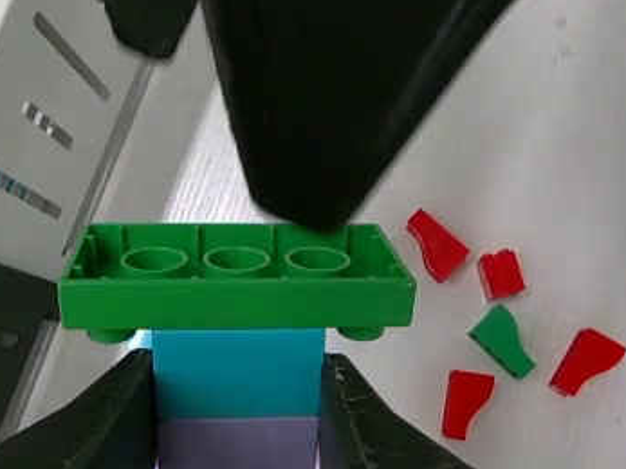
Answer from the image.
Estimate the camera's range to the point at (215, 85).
It's 384 mm away.
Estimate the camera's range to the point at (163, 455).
It's 136 mm away.
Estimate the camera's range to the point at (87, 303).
It's 121 mm away.
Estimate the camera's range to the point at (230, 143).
It's 376 mm away.
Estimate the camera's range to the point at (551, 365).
It's 342 mm away.
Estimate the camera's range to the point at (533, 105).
It's 370 mm away.
